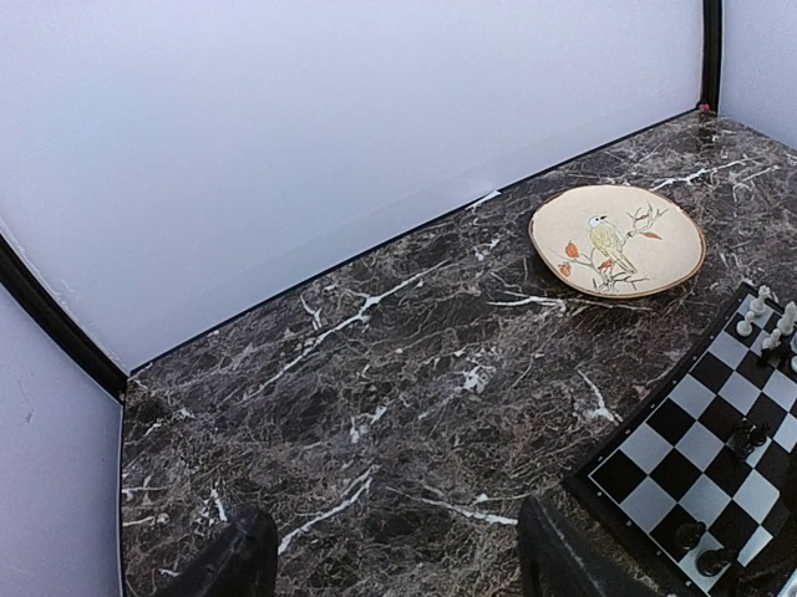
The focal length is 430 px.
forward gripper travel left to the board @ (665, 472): 11.4 centimetres.
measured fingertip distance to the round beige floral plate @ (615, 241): 43.5 centimetres.
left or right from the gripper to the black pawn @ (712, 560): Right.
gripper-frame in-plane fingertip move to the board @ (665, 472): 19.7 centimetres right / 12.7 centimetres down.
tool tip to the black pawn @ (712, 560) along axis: 4.0 centimetres.
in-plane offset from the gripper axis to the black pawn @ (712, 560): 20.8 centimetres right / 14.3 centimetres down.
